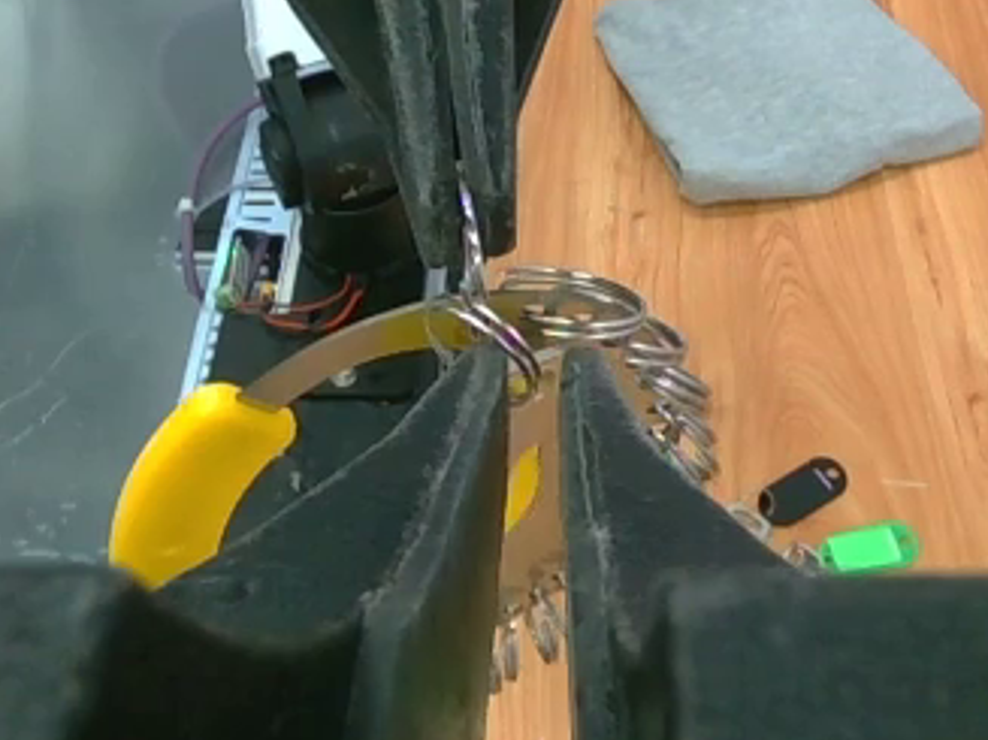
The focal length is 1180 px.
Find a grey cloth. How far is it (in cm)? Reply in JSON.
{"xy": [778, 86], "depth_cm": 71.8}
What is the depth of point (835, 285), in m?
0.65
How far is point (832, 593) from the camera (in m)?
0.03
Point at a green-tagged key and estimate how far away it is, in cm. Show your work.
Position in the image: (871, 548)
Opposite edges: (823, 548), (916, 548)
Size in pixels = 916 - 823 = 93 px
Actual size ≈ 4.5 cm
Depth = focal length · actual size / size in pixels = 1180 · 4.5 / 93 = 57.1 cm
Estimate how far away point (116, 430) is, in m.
0.58
